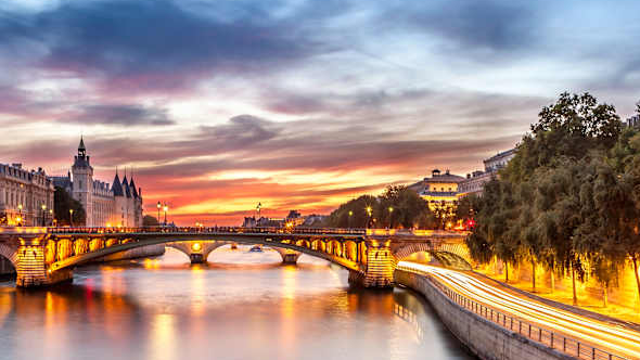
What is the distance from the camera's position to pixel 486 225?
206 ft

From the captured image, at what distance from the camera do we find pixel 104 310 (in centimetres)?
6734

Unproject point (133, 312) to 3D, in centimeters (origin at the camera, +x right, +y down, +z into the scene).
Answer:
(-1677, 1200, 6618)

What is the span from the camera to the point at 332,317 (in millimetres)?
62063

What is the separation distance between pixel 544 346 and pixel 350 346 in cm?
2105

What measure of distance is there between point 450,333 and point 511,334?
679 inches

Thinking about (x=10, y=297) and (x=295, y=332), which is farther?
(x=10, y=297)

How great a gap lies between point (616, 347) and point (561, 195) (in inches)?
728

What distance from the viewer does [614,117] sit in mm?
64802

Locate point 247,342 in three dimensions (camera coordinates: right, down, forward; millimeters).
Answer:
(-4974, 11204, 50379)

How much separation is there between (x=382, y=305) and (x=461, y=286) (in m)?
12.6

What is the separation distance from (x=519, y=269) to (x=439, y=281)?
29.0 feet

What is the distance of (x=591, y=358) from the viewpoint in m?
25.6

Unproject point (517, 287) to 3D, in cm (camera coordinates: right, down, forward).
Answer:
(1598, 871, 5827)

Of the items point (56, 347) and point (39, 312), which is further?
point (39, 312)

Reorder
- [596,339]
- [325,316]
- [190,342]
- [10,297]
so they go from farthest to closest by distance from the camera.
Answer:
[10,297] → [325,316] → [190,342] → [596,339]

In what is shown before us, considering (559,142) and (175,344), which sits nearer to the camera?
(175,344)

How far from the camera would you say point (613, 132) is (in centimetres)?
6429

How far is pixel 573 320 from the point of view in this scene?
36.5m

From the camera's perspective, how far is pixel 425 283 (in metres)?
70.0

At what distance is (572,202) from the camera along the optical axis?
4139 centimetres

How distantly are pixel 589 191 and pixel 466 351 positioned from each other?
38.6 feet

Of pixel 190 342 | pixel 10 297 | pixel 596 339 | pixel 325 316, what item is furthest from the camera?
pixel 10 297
